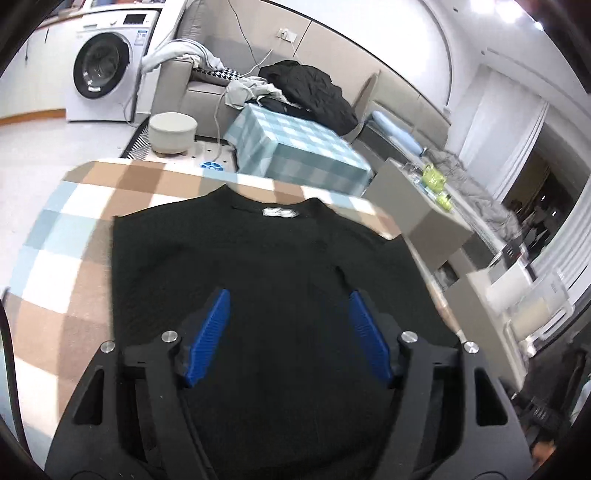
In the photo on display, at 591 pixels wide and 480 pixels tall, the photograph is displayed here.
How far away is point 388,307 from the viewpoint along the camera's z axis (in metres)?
0.31

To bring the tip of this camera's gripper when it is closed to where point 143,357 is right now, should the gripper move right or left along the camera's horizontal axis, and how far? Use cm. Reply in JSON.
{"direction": "left", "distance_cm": 4.9}

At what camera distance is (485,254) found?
1.14 metres

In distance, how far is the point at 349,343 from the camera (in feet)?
0.84

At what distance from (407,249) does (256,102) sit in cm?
124.9

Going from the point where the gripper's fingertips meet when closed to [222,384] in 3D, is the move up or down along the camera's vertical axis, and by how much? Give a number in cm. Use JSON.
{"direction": "down", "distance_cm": 10.3}

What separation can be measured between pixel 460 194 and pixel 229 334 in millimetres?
2612

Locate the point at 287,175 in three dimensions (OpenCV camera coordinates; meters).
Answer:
(-0.006, -0.264, 1.020)

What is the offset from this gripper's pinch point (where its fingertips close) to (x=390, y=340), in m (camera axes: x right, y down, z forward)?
(0.037, 0.004, -0.059)

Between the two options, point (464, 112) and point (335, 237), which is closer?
point (335, 237)

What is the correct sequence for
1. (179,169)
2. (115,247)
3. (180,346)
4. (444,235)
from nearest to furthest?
(180,346) → (115,247) → (179,169) → (444,235)

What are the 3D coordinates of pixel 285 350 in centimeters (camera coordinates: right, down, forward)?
(-0.4, 12.5, 22.2)

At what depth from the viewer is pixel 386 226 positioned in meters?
0.54

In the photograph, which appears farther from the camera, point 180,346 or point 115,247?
point 115,247

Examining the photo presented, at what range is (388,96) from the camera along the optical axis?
220.8 cm

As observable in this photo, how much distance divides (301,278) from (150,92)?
1749mm

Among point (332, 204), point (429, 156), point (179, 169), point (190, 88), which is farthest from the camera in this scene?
point (429, 156)

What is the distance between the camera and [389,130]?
7.089 feet

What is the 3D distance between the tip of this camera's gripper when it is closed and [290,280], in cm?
16.8

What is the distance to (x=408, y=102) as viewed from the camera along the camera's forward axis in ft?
7.52

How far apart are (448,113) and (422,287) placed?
3.84 m

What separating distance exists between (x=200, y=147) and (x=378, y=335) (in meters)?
1.50

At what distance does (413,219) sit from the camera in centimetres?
72.6

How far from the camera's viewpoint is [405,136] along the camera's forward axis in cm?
216.7

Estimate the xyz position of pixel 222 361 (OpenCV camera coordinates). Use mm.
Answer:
(-63, 121, 186)

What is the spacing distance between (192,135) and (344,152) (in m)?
0.87

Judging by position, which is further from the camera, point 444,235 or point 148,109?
point 148,109
